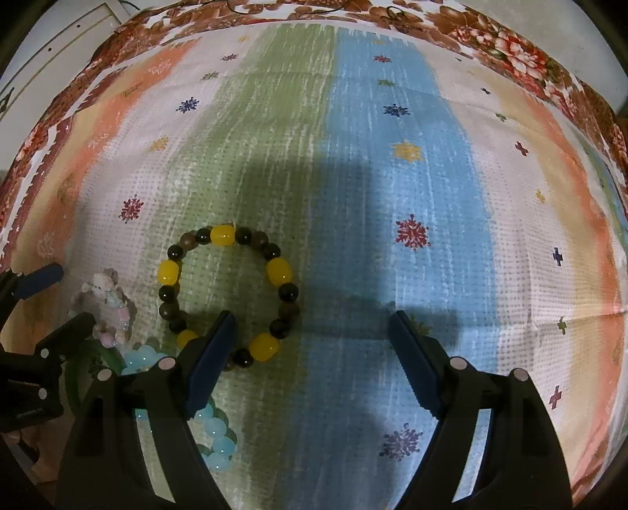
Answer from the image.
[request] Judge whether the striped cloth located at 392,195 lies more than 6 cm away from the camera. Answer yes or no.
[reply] Yes
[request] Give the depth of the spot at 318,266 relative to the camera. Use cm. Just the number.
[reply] 12.5
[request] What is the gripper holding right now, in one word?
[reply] Nothing
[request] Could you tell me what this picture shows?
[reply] A robot gripper's black jaws are over a pastel striped cloth with small snowflake-like designs, where a bracelet of yellow, black and brown beads lies near some pale blue beads.
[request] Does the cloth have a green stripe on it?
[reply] Yes, it does.
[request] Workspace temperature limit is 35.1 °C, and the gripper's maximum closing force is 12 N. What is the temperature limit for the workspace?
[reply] The workspace temperature limit is 35.1 °C.
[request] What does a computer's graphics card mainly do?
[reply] It processes and renders images so they can be shown on a display.
